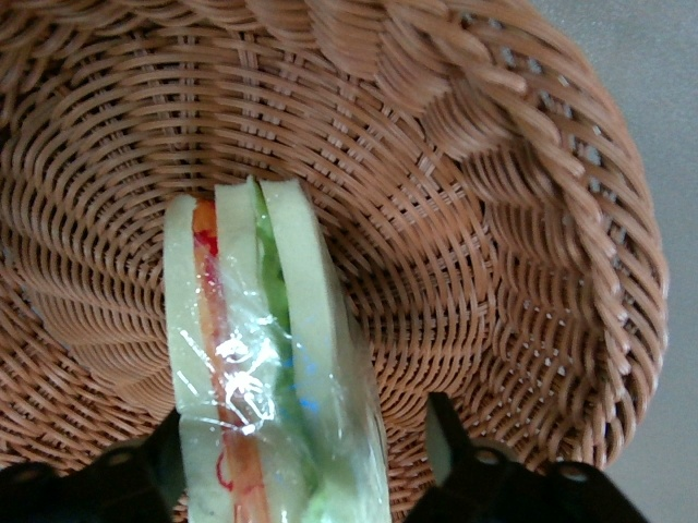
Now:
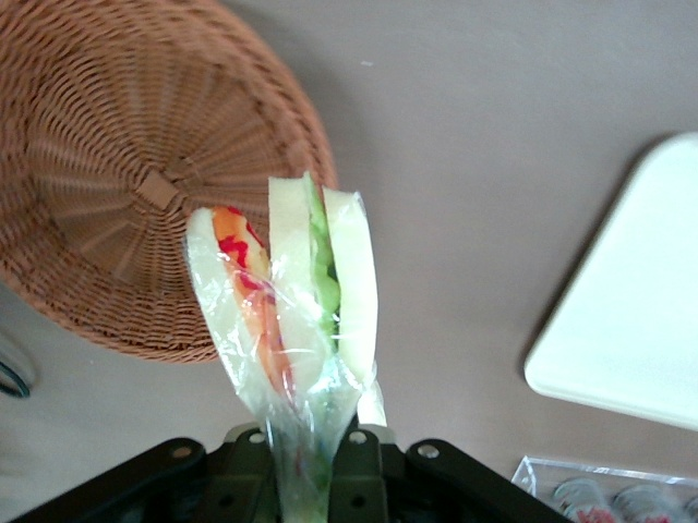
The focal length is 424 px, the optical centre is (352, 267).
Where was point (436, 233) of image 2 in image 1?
[642, 464]
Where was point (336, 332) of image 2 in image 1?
moved
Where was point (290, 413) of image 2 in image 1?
moved
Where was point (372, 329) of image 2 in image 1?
moved
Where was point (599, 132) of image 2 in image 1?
out of view
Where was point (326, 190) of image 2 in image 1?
moved
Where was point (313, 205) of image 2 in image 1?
moved
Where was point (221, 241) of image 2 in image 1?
moved
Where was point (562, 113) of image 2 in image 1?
out of view
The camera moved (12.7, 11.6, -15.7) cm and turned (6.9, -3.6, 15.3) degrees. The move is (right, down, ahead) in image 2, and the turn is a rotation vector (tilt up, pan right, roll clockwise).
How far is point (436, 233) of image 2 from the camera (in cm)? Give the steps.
Same point in image 1: (642, 464)
Lens distortion: small
With the camera's turn undone = (642, 464) rotated by (-6.9, 3.6, -15.3) degrees = (755, 442)
Disparity in x = 755 - 436 = 319 px
Pixels from centre = 755 - 352 = 403 px
Depth = (focal length × move right - pixels from centre × move ahead) / disparity = (424 × 12.7 - 403 × (-15.7)) / 319 = (5384.8 - (-6327.1)) / 319 = 11711.9 / 319 = 36.7 cm
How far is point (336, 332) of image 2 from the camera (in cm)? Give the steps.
Same point in image 1: it moved, so can't triangulate
Estimated depth ≈ 12.3 cm
